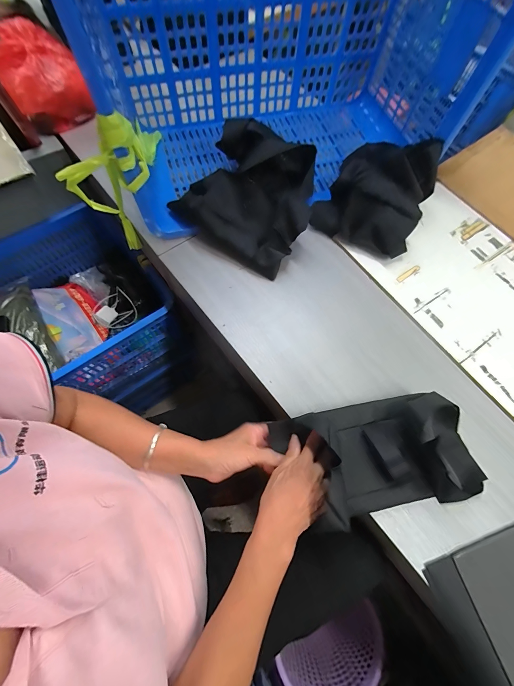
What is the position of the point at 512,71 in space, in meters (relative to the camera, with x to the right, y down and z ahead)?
(0.980, -1.039, 1.066)

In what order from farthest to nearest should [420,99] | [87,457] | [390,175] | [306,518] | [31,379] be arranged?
[420,99], [390,175], [306,518], [31,379], [87,457]

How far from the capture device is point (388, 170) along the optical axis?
1.644ft

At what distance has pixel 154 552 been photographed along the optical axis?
0.287 m

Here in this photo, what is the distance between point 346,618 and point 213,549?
0.556 meters

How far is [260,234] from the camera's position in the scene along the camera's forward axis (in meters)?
0.510

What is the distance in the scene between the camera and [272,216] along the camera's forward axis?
1.653 feet

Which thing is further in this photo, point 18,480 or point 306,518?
point 306,518

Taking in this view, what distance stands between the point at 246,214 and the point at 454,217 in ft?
1.491

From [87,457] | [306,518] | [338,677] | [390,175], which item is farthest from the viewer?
[338,677]

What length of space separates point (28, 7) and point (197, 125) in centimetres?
51.4

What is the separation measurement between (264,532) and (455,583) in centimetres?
32.9

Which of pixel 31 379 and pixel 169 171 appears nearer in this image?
pixel 31 379

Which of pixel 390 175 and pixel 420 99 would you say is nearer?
pixel 390 175

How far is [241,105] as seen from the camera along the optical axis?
0.645 m

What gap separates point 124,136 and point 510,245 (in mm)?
743

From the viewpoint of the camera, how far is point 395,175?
497 millimetres

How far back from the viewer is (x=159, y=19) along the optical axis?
0.492 metres

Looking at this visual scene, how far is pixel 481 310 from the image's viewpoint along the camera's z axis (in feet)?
1.716

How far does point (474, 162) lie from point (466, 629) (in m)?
0.891

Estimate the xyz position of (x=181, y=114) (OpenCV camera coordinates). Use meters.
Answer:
(-0.169, -0.514, 0.626)

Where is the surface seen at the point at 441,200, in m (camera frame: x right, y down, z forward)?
(0.402, -0.311, 0.607)

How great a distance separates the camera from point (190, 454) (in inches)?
14.92
